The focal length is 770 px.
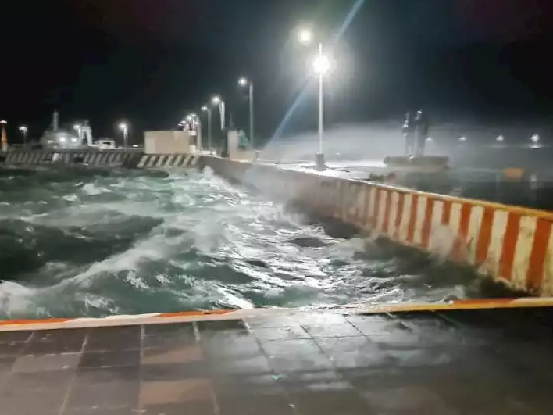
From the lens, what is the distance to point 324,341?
5.41m

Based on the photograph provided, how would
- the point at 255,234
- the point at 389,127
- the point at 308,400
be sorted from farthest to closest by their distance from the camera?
1. the point at 389,127
2. the point at 255,234
3. the point at 308,400

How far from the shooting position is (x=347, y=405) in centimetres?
403

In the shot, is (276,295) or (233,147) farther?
(233,147)

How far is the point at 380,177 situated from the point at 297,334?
1946cm

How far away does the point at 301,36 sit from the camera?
2846 centimetres

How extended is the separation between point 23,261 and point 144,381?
10.1 metres

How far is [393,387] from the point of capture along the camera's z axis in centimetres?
431

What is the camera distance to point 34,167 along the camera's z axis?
2674 inches

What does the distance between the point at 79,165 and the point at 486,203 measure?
63.1 meters

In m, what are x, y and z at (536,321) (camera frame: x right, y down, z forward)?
(1.99, 0.88, 5.87)

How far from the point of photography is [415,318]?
606cm

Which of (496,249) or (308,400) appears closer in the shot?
(308,400)

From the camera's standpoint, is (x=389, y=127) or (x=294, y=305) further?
(x=389, y=127)

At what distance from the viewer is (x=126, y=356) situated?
5036 mm

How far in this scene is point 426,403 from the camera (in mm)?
4032

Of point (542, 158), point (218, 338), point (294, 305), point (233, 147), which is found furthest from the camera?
point (233, 147)

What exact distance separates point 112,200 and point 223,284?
17938 mm

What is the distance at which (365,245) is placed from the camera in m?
14.3

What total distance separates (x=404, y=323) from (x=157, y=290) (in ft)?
17.1

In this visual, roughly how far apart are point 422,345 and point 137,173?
49.5 m

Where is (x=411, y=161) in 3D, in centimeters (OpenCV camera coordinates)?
(590, -201, 3370)

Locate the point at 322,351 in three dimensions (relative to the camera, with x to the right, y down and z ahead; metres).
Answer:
(0.31, 0.96, 5.13)
